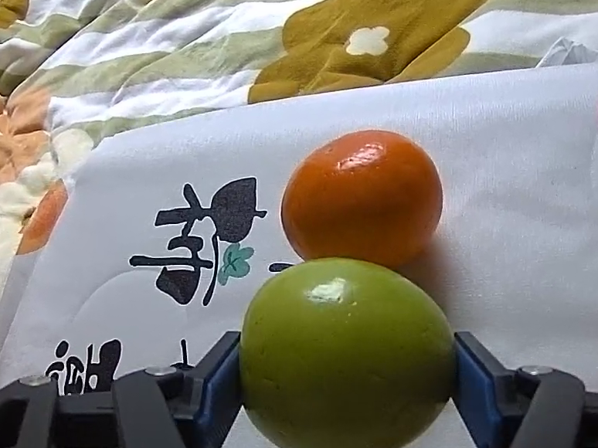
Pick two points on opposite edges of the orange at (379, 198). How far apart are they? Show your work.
Actual size ~ 6.0 cm
Endpoints: (285, 188), (443, 206)
Size in the image = sqrt((443 - 285)**2 + (206 - 188)**2) = 159 px
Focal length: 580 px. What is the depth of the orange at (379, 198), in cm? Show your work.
Distance from the camera = focal length * actual size / size in the image = 580 * 6.0 / 159 = 21.9 cm
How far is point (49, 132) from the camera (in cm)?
76.8
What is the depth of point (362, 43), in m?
0.64
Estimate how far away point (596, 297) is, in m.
0.20
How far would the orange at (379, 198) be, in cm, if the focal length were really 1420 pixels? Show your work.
Distance from the camera = focal length * actual size / size in the image = 1420 * 6.0 / 159 = 53.6 cm
